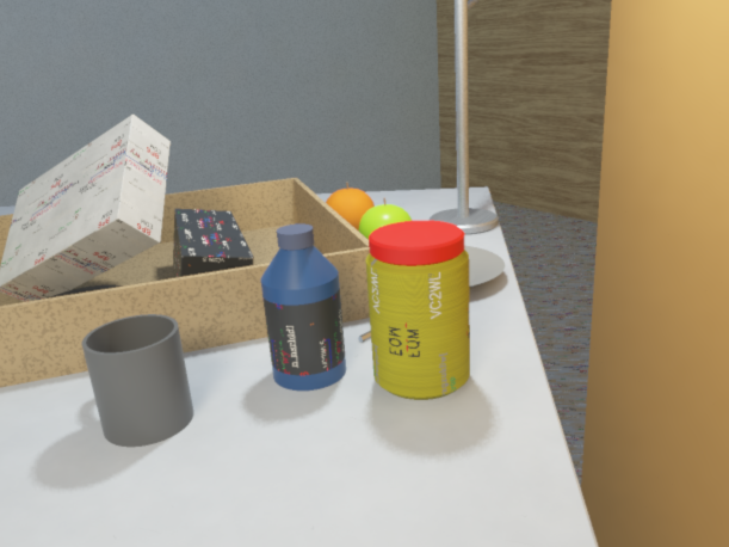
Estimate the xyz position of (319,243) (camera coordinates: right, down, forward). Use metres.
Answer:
(-0.063, -0.042, 0.893)

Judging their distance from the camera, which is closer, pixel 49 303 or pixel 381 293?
pixel 381 293

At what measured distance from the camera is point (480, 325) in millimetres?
640

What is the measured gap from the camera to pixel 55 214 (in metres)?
0.710

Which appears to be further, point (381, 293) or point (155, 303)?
point (155, 303)

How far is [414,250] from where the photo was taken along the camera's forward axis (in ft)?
1.544

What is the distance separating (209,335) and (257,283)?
6.9 centimetres

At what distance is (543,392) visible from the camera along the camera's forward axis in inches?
20.33

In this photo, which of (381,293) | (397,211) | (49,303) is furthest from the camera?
(397,211)

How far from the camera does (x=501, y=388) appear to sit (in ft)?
1.724

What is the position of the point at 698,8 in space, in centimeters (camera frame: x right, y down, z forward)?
(36.8, -29.1, 71.3)

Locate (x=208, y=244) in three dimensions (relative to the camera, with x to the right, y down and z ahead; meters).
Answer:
(-0.166, -0.031, 0.684)

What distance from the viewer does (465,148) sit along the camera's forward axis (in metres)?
0.921

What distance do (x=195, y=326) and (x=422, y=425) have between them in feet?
0.841

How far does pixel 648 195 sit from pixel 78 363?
0.754 meters

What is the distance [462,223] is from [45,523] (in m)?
0.663

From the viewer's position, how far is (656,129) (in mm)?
860

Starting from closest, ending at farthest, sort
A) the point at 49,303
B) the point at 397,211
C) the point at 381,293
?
1. the point at 381,293
2. the point at 49,303
3. the point at 397,211

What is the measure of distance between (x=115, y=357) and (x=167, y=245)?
0.530 m

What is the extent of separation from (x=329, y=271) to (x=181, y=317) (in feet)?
0.571

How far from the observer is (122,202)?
0.644 m

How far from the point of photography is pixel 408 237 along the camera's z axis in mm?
495
